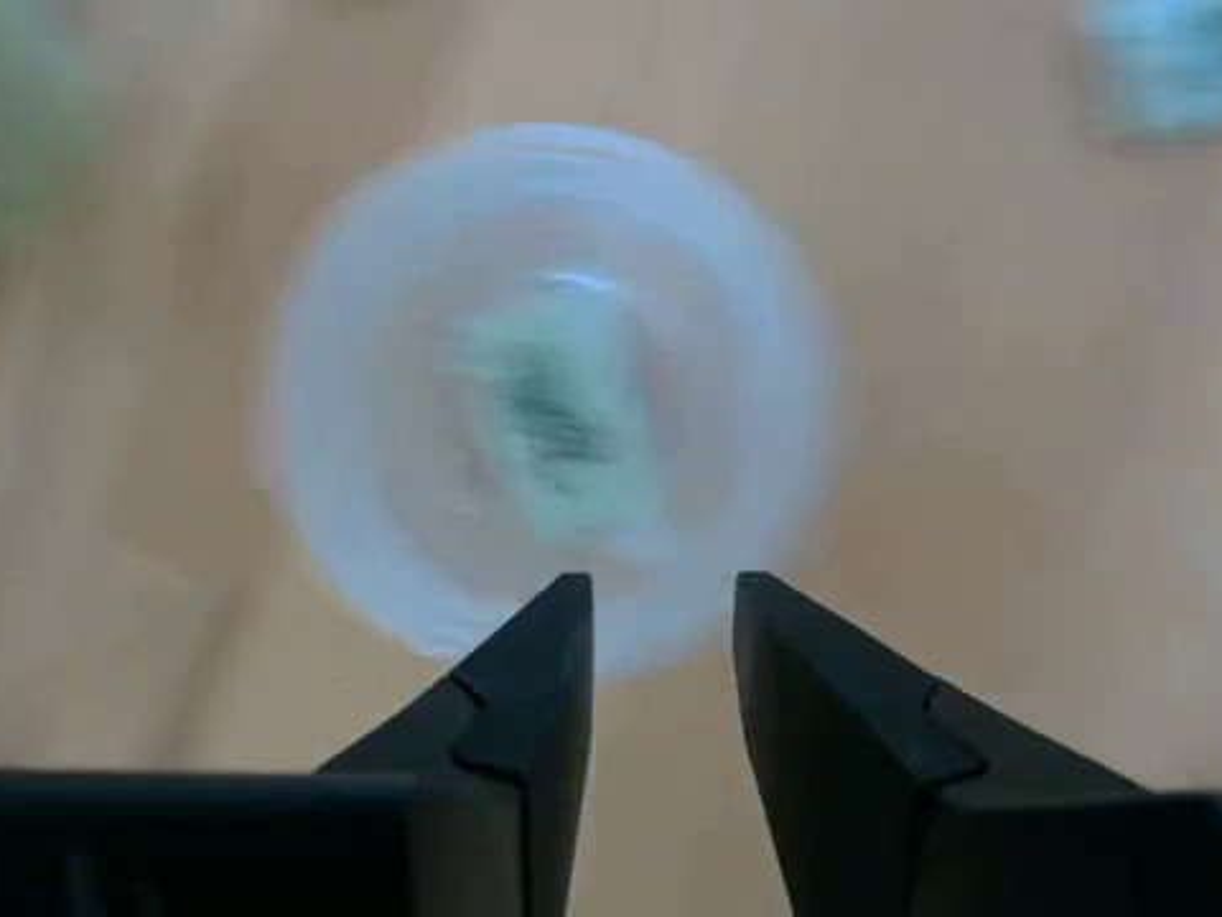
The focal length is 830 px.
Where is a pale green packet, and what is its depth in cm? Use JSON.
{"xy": [551, 396], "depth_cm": 18.3}
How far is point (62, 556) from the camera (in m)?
0.224
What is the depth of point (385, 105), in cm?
21.0
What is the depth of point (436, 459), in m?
0.180
